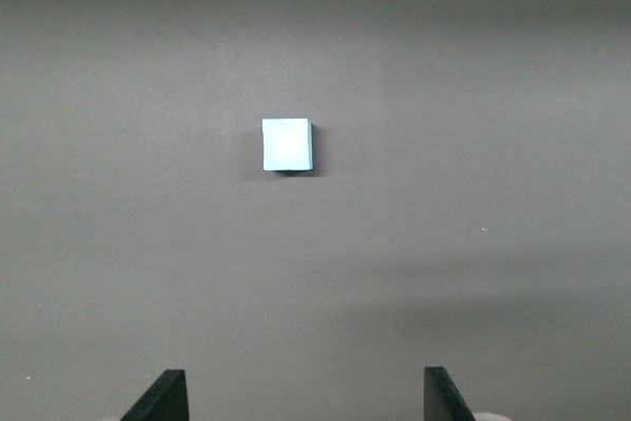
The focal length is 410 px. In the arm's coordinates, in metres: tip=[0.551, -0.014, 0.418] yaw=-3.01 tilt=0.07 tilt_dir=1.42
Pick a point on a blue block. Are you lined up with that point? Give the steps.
Blue block: at (286, 137)
Spot straight below the gripper: (331, 237)
Error right in the picture ≈ -0.053 m
Error up in the picture ≈ 0.136 m
Picture right, in the arm's axes = (cos(yaw), sin(yaw)) = (cos(-3.01), sin(-3.01)) = (-0.991, -0.131)
Picture up, in the arm's axes = (-sin(yaw), cos(yaw)) = (0.131, -0.991)
Move = error right × picture right + error up × picture up = -0.053 × (-0.991, -0.131) + 0.136 × (0.131, -0.991) = (0.070, -0.128) m
Goal = tip + move = (0.551, -0.014) + (0.070, -0.128) = (0.621, -0.142) m
Distance to move = √(0.070² + (-0.128)²) = 0.146 m
Lined up (within 0.02 m)? 0.146 ≥ 0.02, so no
